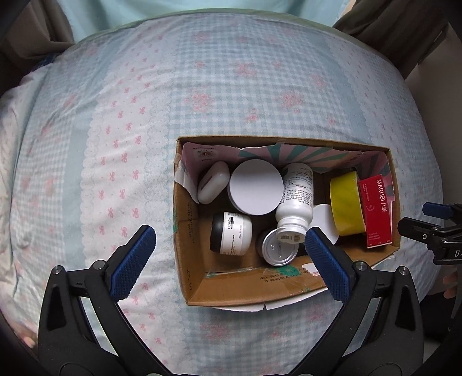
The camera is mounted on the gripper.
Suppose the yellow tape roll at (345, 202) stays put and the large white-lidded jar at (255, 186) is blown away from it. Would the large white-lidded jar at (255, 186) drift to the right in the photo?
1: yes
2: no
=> 2
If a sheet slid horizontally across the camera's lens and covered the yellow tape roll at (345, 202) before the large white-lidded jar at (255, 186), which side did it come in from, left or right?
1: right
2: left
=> 1
